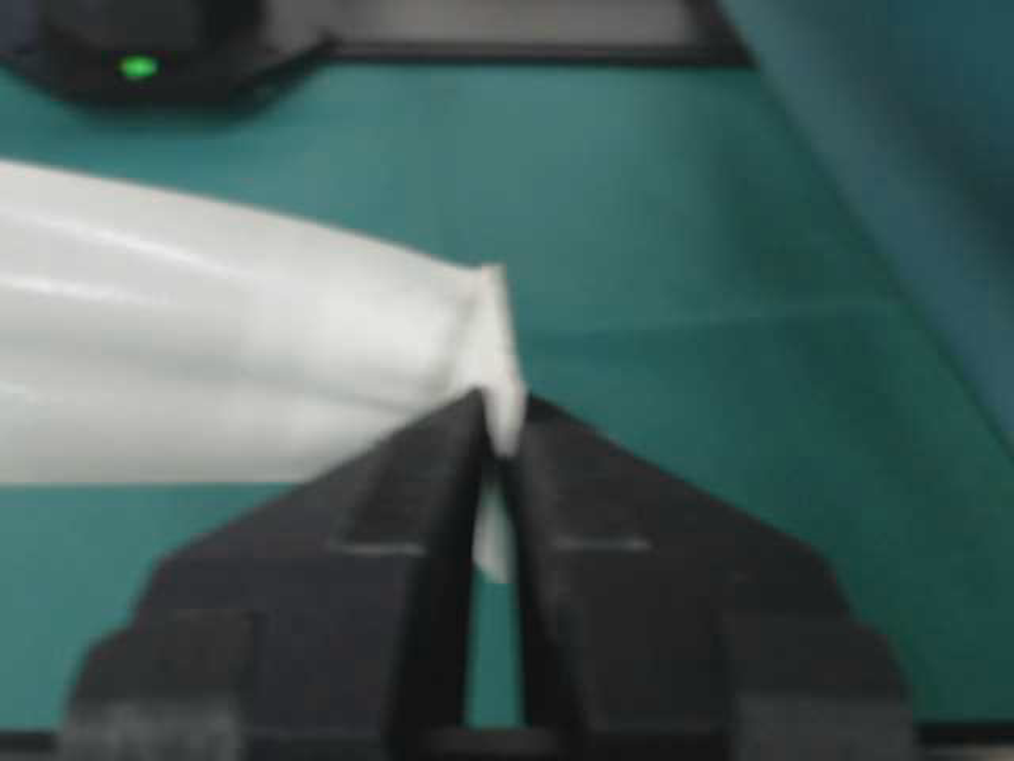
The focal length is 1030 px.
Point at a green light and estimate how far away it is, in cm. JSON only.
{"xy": [140, 68], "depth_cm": 51.3}
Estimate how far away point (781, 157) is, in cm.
56.6
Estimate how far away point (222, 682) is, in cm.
6.6
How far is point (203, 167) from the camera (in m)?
0.497
